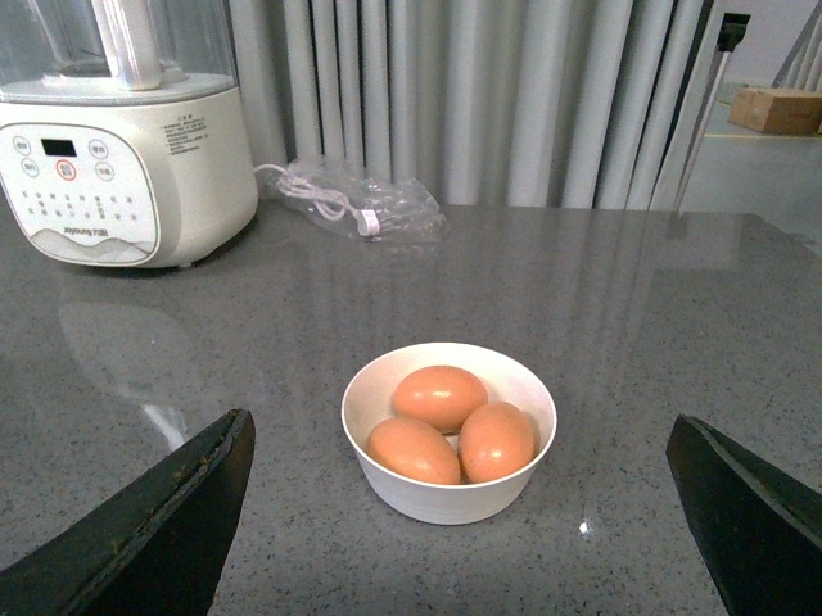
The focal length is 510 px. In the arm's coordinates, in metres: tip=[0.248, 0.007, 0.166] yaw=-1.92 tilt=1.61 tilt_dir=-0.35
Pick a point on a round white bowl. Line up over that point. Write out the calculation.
Round white bowl: at (511, 384)
Going straight down, the gripper lands: below the picture
Gap right in the picture ≈ 0.050 m
Gap up in the picture ≈ 0.182 m
Picture right, in the arm's axes = (cos(yaw), sin(yaw)) = (cos(-1.92), sin(-1.92)) = (-0.342, -0.940)
Picture up, in the arm's axes = (-sin(yaw), cos(yaw)) = (0.940, -0.342)
Move = gap right × picture right + gap up × picture up = 0.050 × (-0.342, -0.940) + 0.182 × (0.940, -0.342) = (0.154, -0.109) m
Goal = tip + move = (0.248, 0.007) + (0.154, -0.109) = (0.402, -0.102) m
Length of the move = √(0.154² + (-0.109)²) = 0.189 m
Already lined up (within 0.02 m)? 0.189 ≥ 0.02, so no
